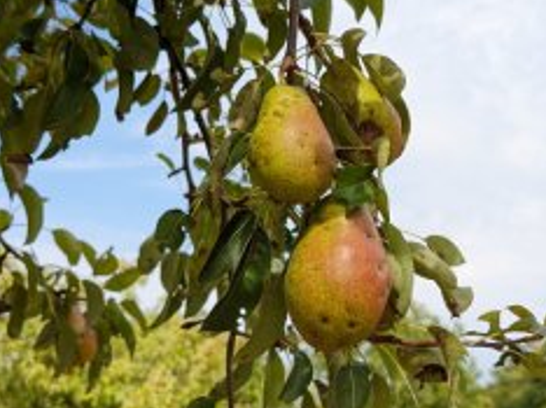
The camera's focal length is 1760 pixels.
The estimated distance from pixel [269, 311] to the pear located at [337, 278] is 15cm.
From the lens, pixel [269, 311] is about 117cm away.
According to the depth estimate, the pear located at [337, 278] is 103cm from the camera.
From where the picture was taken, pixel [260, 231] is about 117cm away.
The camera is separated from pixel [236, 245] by 117cm.
